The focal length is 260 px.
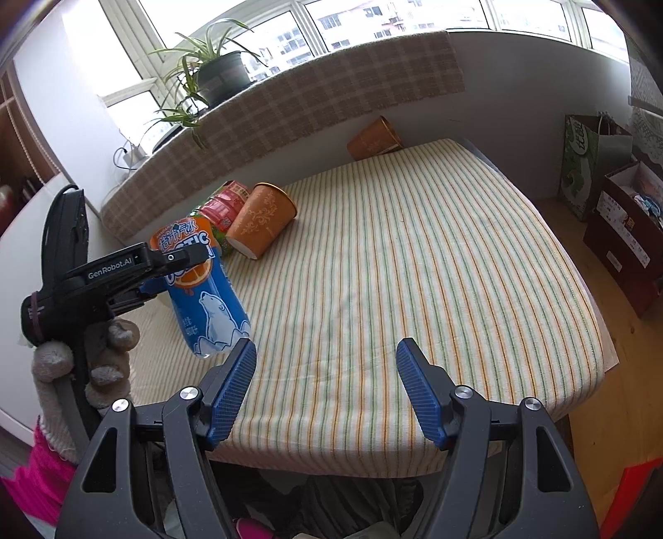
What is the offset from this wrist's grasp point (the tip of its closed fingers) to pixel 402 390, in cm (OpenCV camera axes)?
(5.3, 4.4, 3.3)

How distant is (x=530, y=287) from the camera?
0.531 ft

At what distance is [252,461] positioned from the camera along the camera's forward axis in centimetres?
18.2

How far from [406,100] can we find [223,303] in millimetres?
427

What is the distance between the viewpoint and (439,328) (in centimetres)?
18.0

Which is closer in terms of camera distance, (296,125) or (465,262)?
(465,262)

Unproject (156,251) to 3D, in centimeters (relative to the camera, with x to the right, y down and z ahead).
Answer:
(-12.4, -1.8, 15.6)

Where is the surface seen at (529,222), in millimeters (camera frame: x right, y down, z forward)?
(205, -54, 193)

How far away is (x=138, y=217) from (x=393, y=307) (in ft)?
2.19

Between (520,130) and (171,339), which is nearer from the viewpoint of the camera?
(171,339)

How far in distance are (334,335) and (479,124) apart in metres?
0.47

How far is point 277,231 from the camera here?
323 mm

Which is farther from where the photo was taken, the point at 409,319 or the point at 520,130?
the point at 520,130

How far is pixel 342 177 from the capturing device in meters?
0.38

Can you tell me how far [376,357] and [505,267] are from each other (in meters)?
0.14

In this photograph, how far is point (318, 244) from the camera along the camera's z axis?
0.30 meters

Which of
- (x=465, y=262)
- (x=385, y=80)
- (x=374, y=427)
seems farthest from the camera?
(x=385, y=80)

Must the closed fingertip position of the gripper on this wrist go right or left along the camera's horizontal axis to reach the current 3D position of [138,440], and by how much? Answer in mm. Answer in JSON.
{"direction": "left", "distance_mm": 63}

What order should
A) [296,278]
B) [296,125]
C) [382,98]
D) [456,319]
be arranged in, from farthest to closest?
[296,125] → [382,98] → [296,278] → [456,319]

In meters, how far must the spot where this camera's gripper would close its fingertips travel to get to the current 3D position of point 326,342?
0.08

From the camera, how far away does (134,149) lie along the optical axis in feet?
1.90

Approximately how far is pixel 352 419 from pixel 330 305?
10.7 centimetres

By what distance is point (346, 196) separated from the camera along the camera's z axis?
344mm

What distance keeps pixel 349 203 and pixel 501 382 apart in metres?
0.28

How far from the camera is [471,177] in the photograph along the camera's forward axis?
0.27m

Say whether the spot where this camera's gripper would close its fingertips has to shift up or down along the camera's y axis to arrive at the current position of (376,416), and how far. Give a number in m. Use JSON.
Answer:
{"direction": "down", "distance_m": 0.061}

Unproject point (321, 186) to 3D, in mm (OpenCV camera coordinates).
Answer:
(-8, -142, 389)
